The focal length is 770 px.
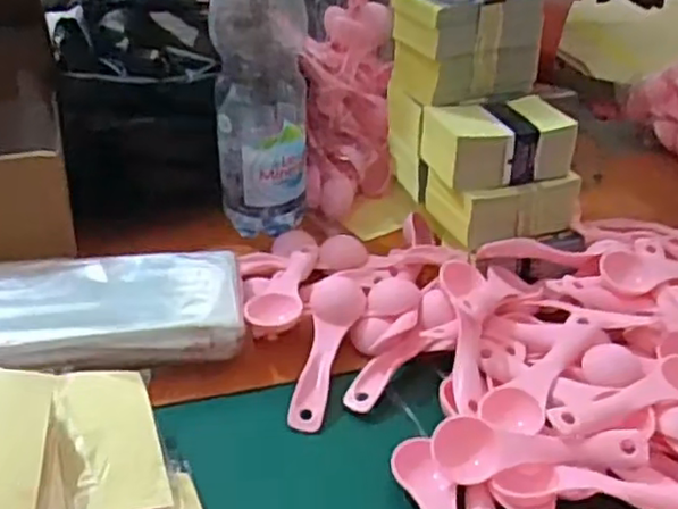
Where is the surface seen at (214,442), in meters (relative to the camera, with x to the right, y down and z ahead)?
(-0.070, 0.106, 0.437)

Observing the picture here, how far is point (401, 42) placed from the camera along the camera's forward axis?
1.892 ft

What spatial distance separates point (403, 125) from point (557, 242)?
0.147 m

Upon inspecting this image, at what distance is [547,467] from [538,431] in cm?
2.1

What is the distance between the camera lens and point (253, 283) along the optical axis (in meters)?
0.534

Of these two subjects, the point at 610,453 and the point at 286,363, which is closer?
the point at 610,453

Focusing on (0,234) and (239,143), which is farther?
(0,234)

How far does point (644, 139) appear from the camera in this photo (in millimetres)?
801

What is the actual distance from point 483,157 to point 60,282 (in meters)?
0.289

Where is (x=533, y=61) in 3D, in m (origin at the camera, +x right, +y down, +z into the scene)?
(0.146, -0.145, 0.582)

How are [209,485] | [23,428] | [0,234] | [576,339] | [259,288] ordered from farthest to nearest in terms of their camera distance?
[0,234] → [259,288] → [576,339] → [209,485] → [23,428]

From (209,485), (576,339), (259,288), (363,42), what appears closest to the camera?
(209,485)

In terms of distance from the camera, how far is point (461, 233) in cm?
54.3

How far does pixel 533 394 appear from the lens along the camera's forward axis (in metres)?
0.447

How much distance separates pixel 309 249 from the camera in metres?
0.579

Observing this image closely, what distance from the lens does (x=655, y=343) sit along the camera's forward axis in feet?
1.585

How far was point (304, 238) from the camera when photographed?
1.948 feet

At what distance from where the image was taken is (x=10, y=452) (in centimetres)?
35.2

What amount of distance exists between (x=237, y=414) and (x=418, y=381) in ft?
0.380

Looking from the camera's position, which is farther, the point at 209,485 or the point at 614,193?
the point at 614,193

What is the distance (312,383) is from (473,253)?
0.505ft

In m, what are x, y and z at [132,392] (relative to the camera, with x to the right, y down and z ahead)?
(-0.111, 0.074, 0.417)

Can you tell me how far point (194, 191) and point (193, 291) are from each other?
0.195 metres
